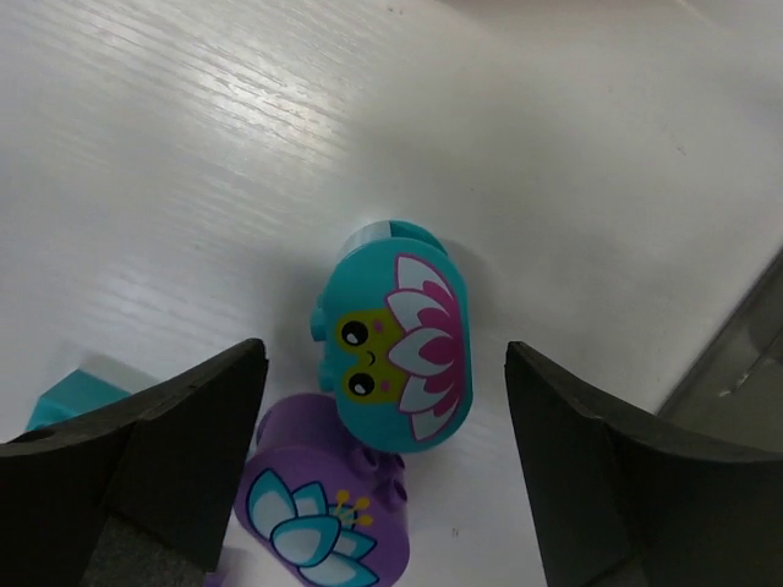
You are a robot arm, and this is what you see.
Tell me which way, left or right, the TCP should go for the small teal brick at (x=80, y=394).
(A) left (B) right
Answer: A
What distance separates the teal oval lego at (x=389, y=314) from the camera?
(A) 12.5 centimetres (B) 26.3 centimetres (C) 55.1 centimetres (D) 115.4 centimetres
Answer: A
